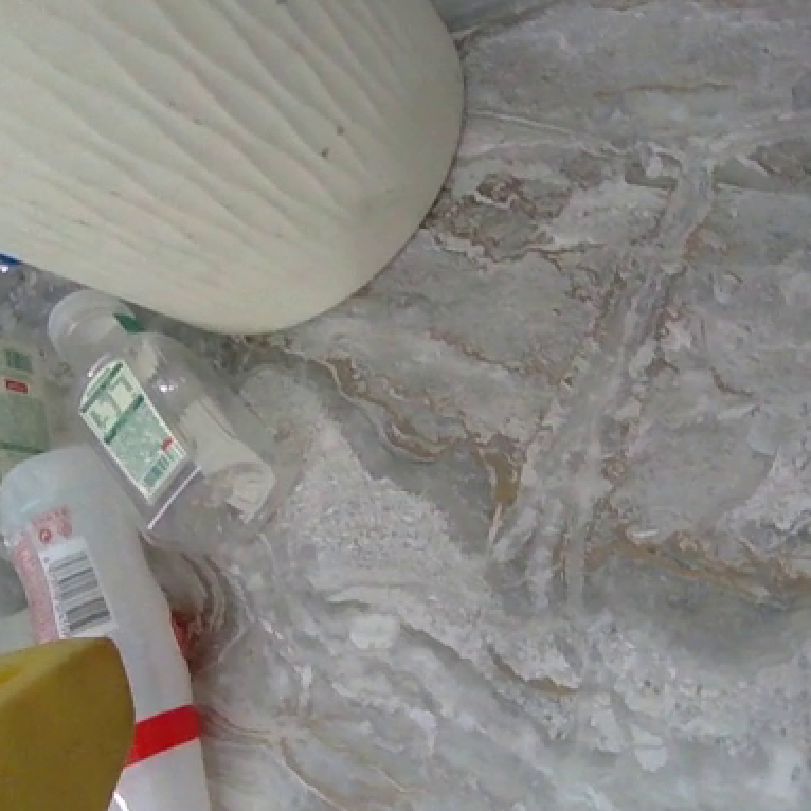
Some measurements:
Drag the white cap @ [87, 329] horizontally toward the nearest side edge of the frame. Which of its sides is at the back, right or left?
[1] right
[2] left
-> 1
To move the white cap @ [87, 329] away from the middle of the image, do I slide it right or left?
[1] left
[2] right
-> 1
